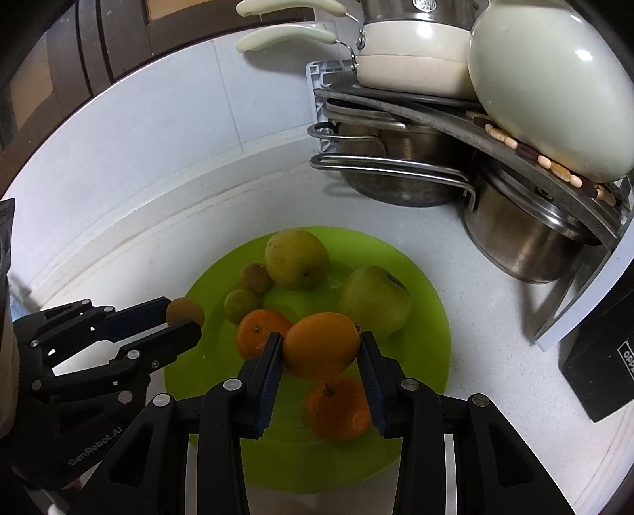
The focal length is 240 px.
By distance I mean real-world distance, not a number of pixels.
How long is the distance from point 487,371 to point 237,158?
0.41 m

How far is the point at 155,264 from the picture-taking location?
26.9 centimetres

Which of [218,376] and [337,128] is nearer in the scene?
[218,376]

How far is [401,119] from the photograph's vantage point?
18.7 cm

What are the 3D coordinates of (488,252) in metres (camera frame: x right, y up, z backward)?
(0.169, 0.021, -0.203)

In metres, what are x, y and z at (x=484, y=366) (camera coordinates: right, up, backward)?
(0.126, -0.072, -0.147)

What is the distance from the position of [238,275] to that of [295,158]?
24.8cm

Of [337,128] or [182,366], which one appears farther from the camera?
[337,128]

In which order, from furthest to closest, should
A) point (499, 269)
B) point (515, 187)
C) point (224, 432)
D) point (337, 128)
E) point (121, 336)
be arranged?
point (337, 128) > point (499, 269) > point (515, 187) > point (121, 336) > point (224, 432)

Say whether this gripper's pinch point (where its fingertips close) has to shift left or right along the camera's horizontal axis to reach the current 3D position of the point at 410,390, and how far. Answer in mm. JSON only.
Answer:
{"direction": "right", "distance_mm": 30}

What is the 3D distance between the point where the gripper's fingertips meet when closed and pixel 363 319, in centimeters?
3.4

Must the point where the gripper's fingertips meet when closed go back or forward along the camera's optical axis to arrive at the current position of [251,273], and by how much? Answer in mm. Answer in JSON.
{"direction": "forward", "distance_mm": 65}

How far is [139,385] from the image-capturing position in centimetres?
7.8

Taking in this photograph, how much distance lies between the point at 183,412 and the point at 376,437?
0.355 ft

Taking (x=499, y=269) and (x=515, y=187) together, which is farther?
(x=499, y=269)

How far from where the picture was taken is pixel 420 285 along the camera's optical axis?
0.18 metres

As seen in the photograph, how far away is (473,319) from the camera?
173mm

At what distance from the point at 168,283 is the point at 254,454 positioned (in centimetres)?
20.9

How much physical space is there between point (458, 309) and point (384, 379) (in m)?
0.14

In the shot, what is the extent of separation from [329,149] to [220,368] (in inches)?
13.81

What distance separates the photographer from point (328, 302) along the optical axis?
19.9 centimetres

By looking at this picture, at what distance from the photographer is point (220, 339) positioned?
0.608 feet

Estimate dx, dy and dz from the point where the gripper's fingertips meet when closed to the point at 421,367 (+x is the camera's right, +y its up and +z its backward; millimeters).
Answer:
(65, -25, -13)

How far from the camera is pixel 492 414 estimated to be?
0.06m

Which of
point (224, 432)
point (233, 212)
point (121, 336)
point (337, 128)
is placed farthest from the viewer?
point (233, 212)

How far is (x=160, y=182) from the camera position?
30.4 cm

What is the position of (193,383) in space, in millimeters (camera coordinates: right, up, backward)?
(-96, -83, -152)
